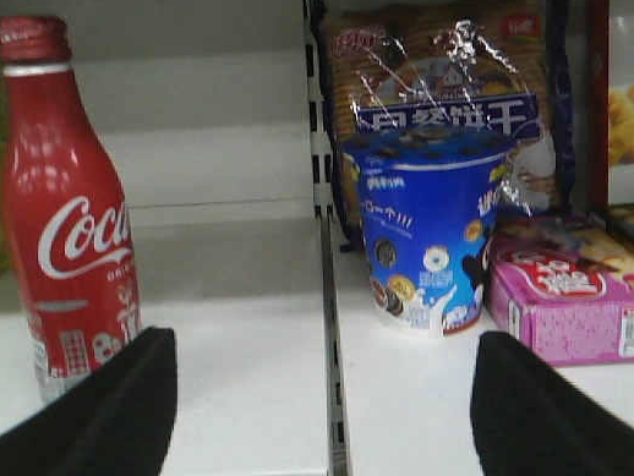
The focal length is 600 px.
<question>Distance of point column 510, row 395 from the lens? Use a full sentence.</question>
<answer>From the lens, point column 510, row 395 is about 9.9 cm away.</answer>
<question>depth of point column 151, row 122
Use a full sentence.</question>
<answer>Looking through the camera, point column 151, row 122 is about 55.3 cm away.</answer>
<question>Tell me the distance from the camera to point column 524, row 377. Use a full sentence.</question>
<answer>The range from the camera to point column 524, row 377 is 9.6 cm.</answer>
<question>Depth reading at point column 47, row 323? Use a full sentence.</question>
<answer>Along the camera's viewing axis, point column 47, row 323 is 26.8 cm out.</answer>
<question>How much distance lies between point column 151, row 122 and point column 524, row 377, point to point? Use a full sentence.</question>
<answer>The vector from point column 151, row 122 to point column 524, row 377 has a length of 50.9 cm.</answer>
